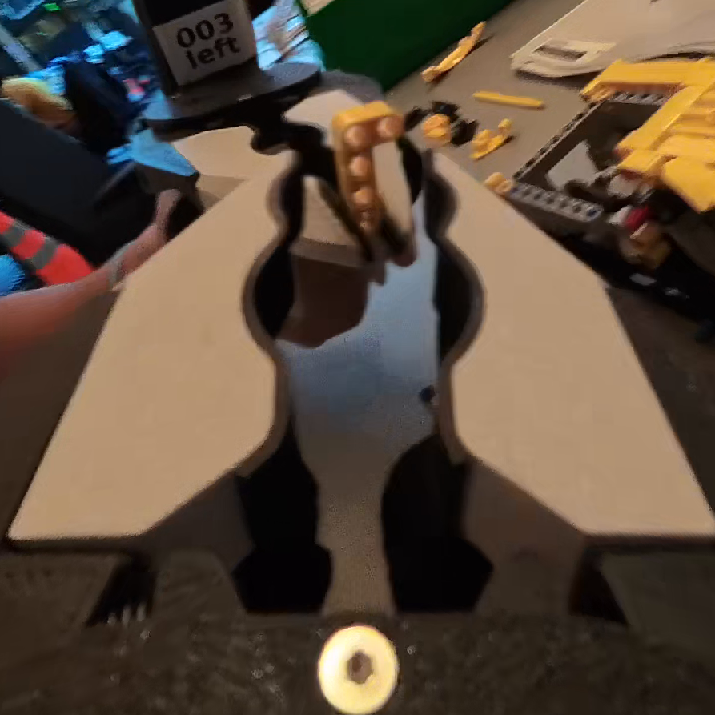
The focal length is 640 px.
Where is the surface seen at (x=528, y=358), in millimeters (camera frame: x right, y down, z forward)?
(22, -1, 84)

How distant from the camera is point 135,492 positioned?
0.07 metres

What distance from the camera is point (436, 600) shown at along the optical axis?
0.22 metres

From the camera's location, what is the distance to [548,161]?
0.892ft

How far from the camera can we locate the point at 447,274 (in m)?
0.10

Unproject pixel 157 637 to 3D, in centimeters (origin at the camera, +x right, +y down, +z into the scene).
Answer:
(-1.6, 2.1, 5.8)

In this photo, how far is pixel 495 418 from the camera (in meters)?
0.08

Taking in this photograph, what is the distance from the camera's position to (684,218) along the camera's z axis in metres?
0.20

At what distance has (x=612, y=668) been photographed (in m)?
0.06

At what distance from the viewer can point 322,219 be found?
0.510ft

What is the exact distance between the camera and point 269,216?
10.9 cm

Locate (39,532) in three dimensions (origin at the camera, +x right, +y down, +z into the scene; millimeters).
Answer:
(-31, 16, 69)
